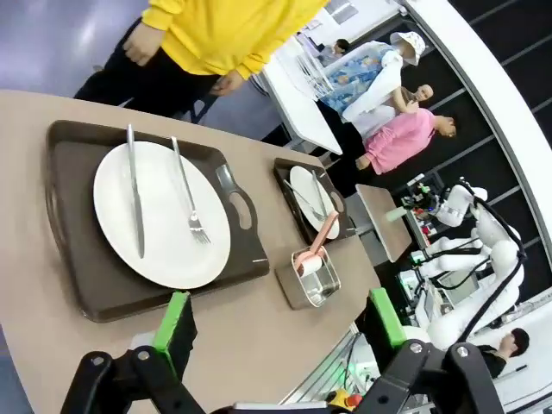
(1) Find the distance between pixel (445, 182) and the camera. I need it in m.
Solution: 3.62m
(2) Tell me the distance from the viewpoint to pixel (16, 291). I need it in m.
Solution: 0.25m
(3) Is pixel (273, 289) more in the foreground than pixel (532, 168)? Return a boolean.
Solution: true
